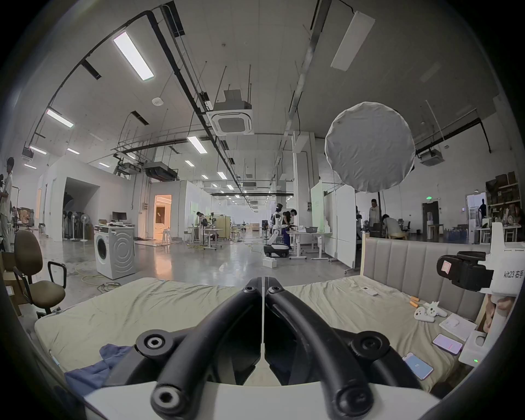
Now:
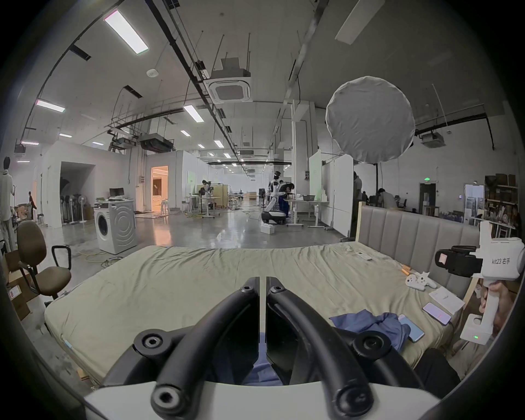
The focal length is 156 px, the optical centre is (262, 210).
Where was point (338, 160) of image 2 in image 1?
[340, 190]
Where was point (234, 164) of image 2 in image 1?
[237, 196]
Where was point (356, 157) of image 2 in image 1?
[357, 187]
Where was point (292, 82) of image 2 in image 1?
[291, 114]
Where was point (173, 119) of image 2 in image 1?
[178, 148]
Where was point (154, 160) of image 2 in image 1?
[158, 188]
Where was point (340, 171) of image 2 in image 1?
[342, 201]
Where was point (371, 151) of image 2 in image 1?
[372, 180]
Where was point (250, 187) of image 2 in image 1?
[253, 218]
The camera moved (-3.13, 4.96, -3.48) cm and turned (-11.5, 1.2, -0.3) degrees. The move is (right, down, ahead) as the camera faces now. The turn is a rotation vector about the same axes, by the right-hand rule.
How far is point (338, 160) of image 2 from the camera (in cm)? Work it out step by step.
Same point in image 1: (340, 190)
Lens distortion: too large to triangulate
Depth by eye ≈ 327.0 cm
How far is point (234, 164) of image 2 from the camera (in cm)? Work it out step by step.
Same point in image 1: (237, 196)
Lens distortion: small
Corrected for the turn = (237, 196) rotated by (11.5, -1.2, 0.3) degrees = (233, 163)
Shift in x = 233 - 234 = -1 px, too small to triangulate
Depth by eye ≈ 773.9 cm
